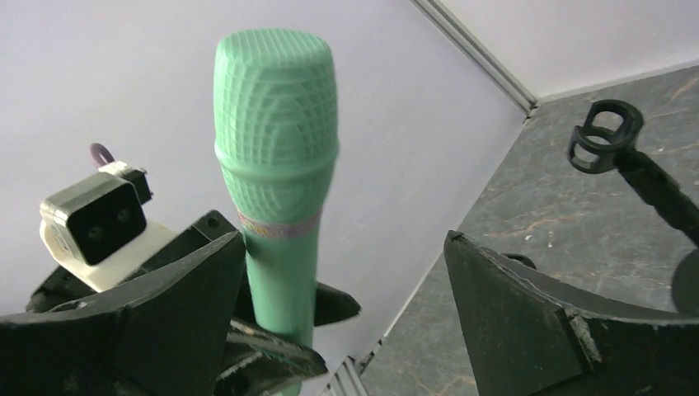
**Question:** Give me the depth of the mint green microphone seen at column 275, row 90. Say it as you would aloud.
**Answer:** Ten centimetres.

**Question:** Left or right of the claw is the mint green microphone?
**Answer:** Left.

